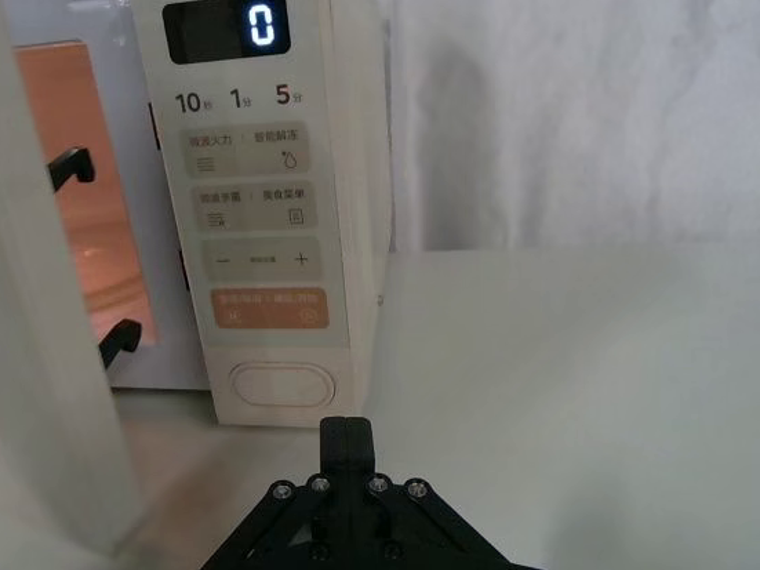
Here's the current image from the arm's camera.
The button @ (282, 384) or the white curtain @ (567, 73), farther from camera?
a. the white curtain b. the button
a
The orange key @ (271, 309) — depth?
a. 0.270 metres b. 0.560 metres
a
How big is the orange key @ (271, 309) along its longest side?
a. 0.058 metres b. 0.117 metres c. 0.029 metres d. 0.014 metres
a
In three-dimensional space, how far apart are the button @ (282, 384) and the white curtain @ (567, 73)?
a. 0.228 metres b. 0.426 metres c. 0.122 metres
b
